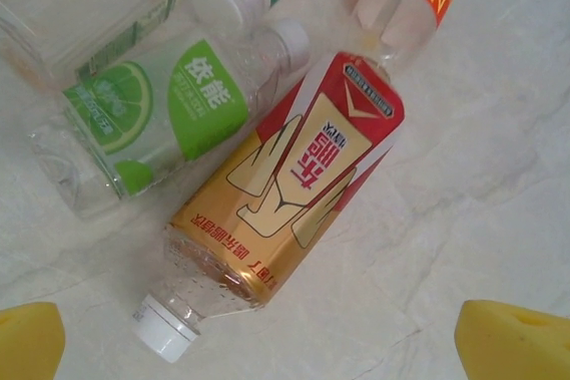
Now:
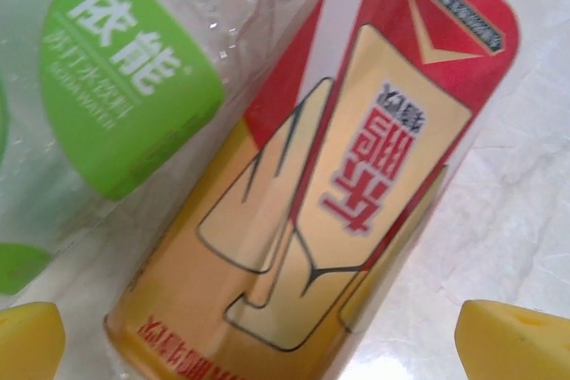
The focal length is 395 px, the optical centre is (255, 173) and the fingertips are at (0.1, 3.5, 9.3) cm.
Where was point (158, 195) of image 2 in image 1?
[194, 174]
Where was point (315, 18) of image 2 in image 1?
[298, 86]
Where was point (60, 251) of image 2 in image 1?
[156, 178]
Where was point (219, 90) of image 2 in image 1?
[246, 113]
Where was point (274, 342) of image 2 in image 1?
[258, 231]
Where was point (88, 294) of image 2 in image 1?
[144, 226]
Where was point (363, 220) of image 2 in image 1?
[309, 183]
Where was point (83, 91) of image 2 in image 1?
[186, 101]
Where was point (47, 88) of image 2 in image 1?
[170, 97]
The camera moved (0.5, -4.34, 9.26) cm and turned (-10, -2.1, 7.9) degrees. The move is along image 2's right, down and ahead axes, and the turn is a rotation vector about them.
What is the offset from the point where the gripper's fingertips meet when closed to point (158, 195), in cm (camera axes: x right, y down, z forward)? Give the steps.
Match in image 1: (194, 174)
Lens distortion: small
With the camera's turn undone = (194, 174) rotated by (10, 2.1, -7.9) degrees = (204, 112)
Shift in y = 112 - 195 = -83 px
Pixels from centre = 112 - 173 = -61 px
Depth = (focal length * move down - pixels from centre * move ahead) / shift = (395 * (-4.34) - (-61) * 9.26) / (-83) = (-1714.3 - (-564.86)) / (-83) = -1149.44 / (-83) = 13.8 cm
Right of the camera = (x - centre x) * depth / focal length = (158 - 255) * 13.8 / 395 = -3.4 cm
Down from the camera = (y - centre y) * depth / focal length = (195 - 173) * 13.8 / 395 = 0.8 cm
Offset = (right, down, depth) - fingertips = (-3.4, 0.8, 13.8) - (0.1, 3.5, 9.3) = (-3.5, -2.7, 4.5) cm
Is that point where the fingertips would close? no
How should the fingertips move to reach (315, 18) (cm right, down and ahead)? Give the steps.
Match in image 1: (298, 86)
Lens distortion: small, but the shift is too small to rely on once the turn is undone
Depth ~ 10.7 cm
Right of the camera = (x - centre x) * depth / focal length = (315 - 255) * 10.7 / 395 = 1.6 cm
Down from the camera = (y - centre y) * depth / focal length = (18 - 173) * 10.7 / 395 = -4.2 cm
Offset = (right, down, depth) - fingertips = (1.6, -4.2, 10.7) - (0.1, 3.5, 9.3) = (1.5, -7.7, 1.4) cm
Is that point where the fingertips would close? no
